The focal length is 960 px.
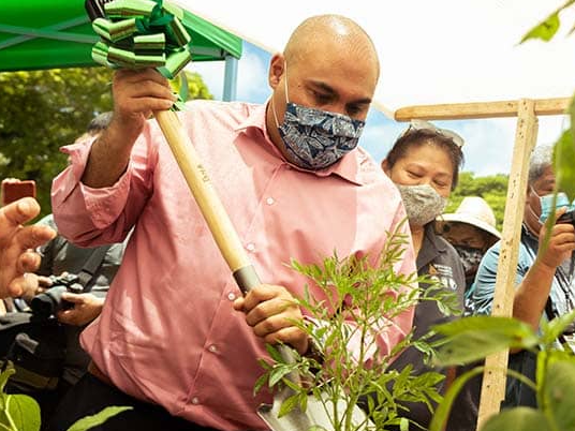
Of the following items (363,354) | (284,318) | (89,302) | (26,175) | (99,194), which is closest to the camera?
(363,354)

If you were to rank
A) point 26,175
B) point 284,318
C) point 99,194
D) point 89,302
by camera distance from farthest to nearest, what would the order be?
point 26,175 → point 89,302 → point 99,194 → point 284,318

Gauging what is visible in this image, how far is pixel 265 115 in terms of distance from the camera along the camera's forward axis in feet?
6.66

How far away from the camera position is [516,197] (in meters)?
3.39

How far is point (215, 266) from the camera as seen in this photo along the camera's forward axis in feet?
5.93

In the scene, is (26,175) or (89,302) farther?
(26,175)

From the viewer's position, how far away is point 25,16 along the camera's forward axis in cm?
512

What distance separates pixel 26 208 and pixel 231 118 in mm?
968

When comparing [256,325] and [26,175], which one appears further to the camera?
[26,175]

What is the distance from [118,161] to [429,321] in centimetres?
171

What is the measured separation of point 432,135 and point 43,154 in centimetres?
1699

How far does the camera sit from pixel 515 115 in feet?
11.5

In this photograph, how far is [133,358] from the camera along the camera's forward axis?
1776 mm

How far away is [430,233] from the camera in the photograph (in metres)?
3.60

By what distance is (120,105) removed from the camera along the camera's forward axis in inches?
66.3

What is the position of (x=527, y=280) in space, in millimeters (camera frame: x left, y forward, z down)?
(-728, 2917, 197)

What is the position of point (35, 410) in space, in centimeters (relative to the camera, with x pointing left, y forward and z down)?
(21, 81, 17)

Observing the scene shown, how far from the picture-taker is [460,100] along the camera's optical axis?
3.80 meters

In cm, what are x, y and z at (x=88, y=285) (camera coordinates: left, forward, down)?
(67, 320, 24)

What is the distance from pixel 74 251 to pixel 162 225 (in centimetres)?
167

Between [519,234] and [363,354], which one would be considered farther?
[519,234]

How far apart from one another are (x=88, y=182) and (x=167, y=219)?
0.55 ft

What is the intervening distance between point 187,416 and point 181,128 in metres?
0.53
